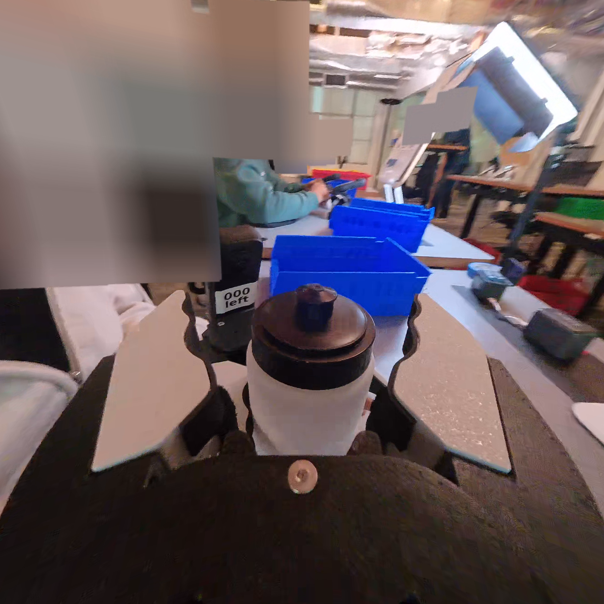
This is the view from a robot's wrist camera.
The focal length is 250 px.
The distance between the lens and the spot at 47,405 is 19 cm.
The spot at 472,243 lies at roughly 256 cm from the camera.
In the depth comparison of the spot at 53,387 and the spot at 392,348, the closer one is the spot at 53,387.
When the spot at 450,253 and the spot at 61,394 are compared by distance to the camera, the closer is the spot at 61,394.
